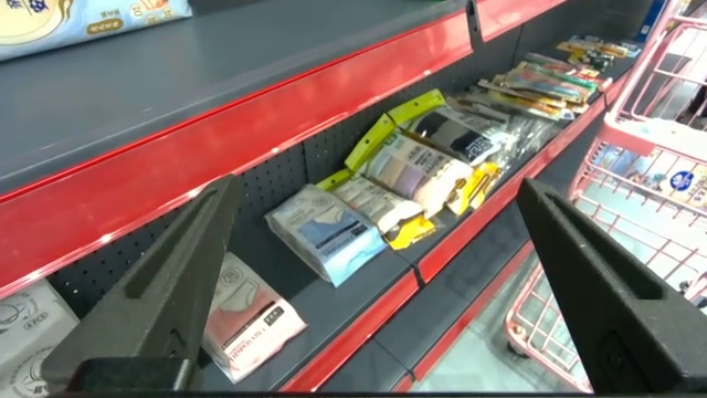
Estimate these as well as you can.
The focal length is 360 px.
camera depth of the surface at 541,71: 108.7 centimeters
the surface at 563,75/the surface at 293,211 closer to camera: the surface at 293,211
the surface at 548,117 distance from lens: 93.2 centimeters
